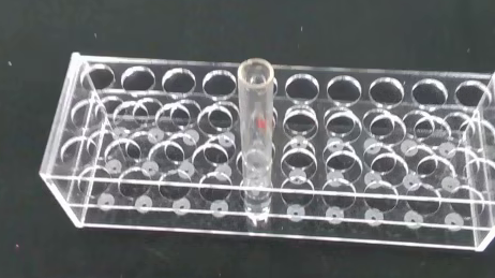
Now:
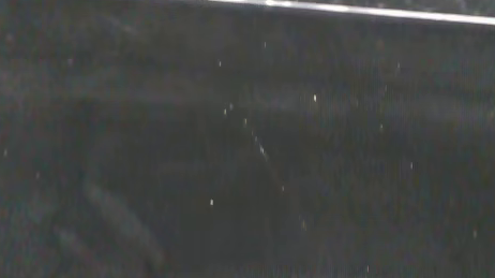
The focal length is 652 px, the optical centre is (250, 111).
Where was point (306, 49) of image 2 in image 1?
[275, 263]
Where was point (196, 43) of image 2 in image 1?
[204, 261]
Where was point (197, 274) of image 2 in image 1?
out of view
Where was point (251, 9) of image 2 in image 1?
[239, 238]
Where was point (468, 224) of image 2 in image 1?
out of view
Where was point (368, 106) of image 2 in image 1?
out of view
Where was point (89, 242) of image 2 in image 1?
out of view
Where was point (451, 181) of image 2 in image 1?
out of view
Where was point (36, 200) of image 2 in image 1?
out of view
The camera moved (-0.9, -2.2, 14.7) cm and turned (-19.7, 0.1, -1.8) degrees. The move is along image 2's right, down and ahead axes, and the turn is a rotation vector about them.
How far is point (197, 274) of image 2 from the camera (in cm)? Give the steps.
Same point in image 1: out of view, so can't triangulate
Depth by eye ~ 23.7 cm
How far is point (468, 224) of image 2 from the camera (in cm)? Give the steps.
Same point in image 1: out of view, so can't triangulate
Depth by eye ~ 24.0 cm
